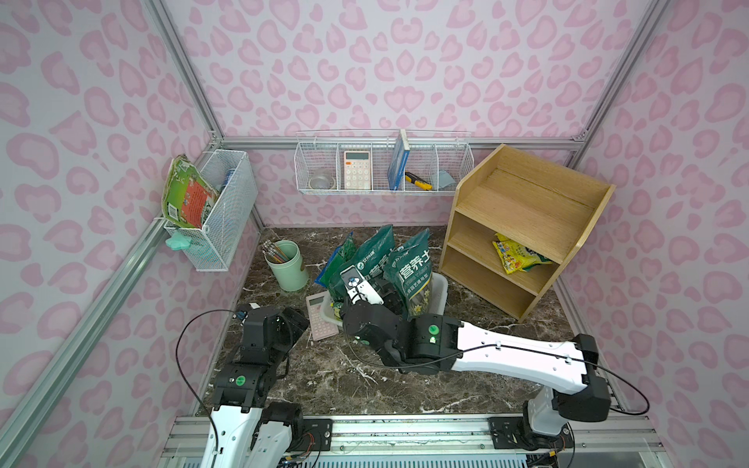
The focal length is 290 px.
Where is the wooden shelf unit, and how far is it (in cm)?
(517, 220), 79.5 cm
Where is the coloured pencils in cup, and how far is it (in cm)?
(275, 254), 93.3 cm
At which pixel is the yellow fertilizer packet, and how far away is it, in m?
(515, 257), 0.864 m
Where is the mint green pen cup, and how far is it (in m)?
(291, 275), 0.980 m
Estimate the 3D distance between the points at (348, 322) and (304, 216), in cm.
87.8
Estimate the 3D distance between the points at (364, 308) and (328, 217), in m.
0.859
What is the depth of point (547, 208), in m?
0.829
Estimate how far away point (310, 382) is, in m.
0.837
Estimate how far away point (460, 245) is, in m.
0.939
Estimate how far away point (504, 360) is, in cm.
41.5
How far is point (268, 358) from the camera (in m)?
0.531
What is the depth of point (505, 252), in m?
0.879
